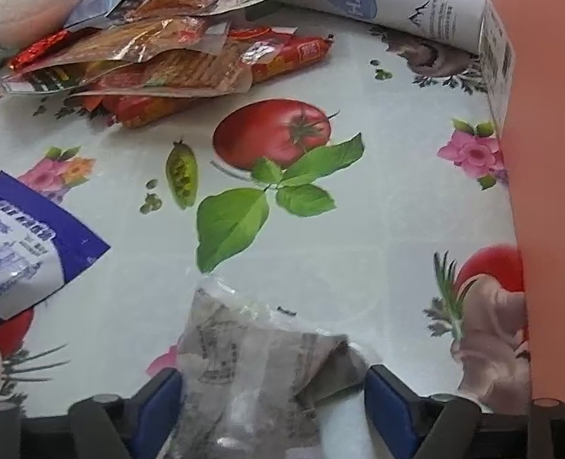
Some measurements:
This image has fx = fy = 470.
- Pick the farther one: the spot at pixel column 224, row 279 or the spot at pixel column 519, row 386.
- The spot at pixel column 224, row 279.
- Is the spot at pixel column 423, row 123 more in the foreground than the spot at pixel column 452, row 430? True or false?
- False.
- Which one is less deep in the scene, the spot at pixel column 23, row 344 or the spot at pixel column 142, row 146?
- The spot at pixel column 23, row 344.
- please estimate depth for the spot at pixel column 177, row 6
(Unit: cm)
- Around 32.8 cm.
